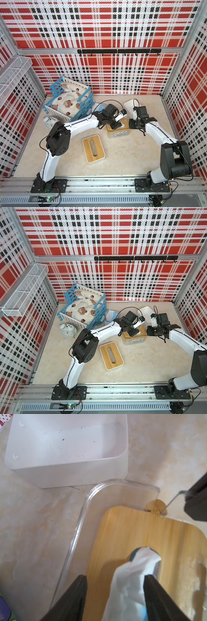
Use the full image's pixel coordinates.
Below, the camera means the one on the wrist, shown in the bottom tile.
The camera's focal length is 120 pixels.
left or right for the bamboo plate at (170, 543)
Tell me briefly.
Confirmed: right.
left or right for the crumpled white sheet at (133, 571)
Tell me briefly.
Confirmed: right.
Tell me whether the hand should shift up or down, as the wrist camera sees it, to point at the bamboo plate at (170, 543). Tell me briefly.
In the picture, up.
